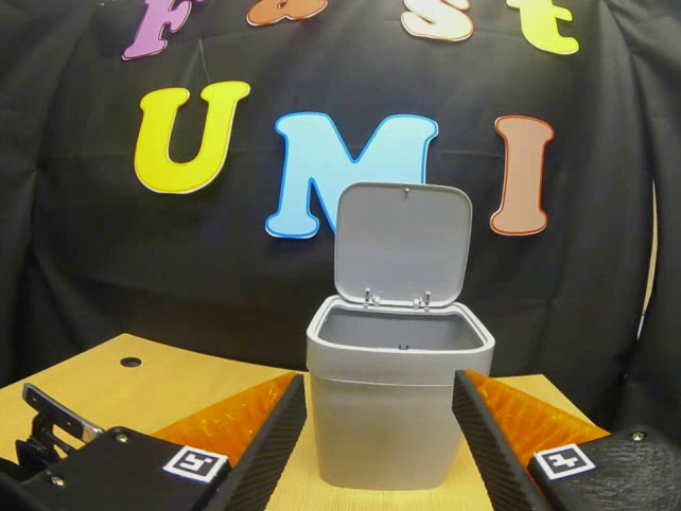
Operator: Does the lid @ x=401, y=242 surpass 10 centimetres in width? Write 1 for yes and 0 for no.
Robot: 1
